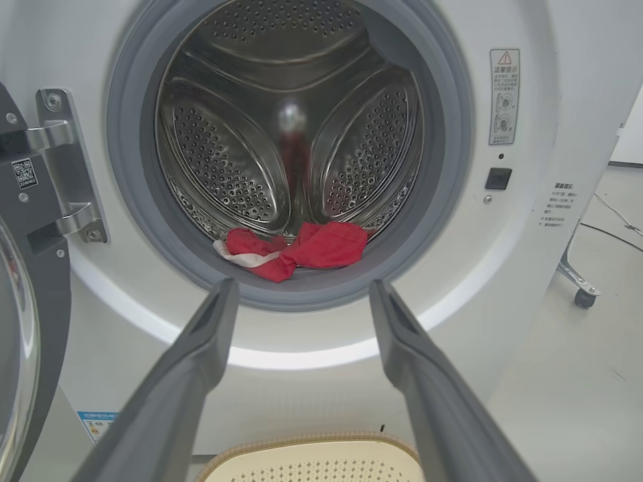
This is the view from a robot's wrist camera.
Operator: Estimate how far the point at [490, 337] lies from the point at [554, 248] in the physical scene.
(A) 3.0 in
(B) 4.9 in
Robot: (B) 4.9 in
Operator: what is distance of the point at [284, 176] to the camera
(A) 95.5 in
(B) 46.9 in
(C) 23.0 in
Robot: (C) 23.0 in
Operator: Camera-to-point at [372, 22] range?
(A) 18.4 in
(B) 10.3 in
Robot: (B) 10.3 in
